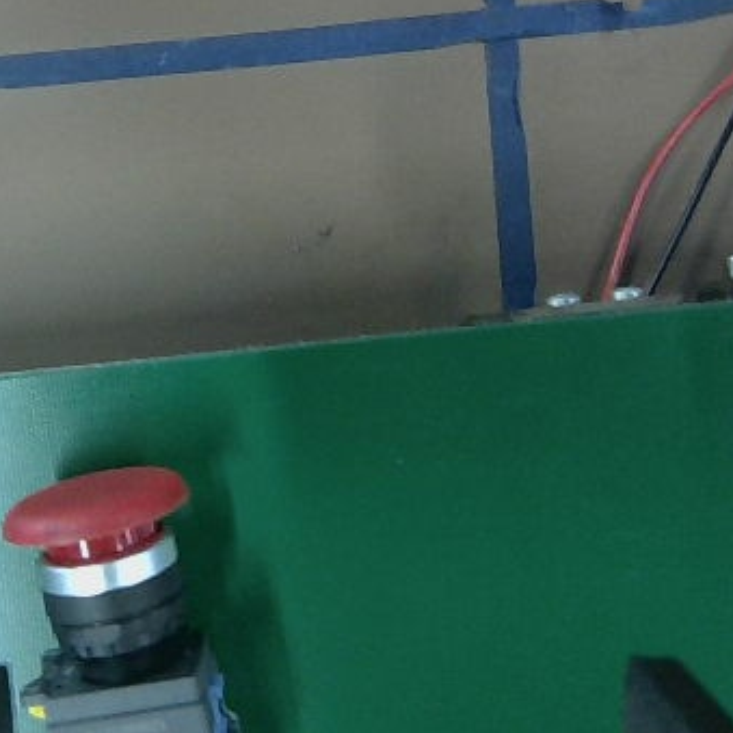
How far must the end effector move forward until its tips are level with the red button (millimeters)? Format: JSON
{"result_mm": 49}
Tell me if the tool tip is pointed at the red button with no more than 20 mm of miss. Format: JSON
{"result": false}
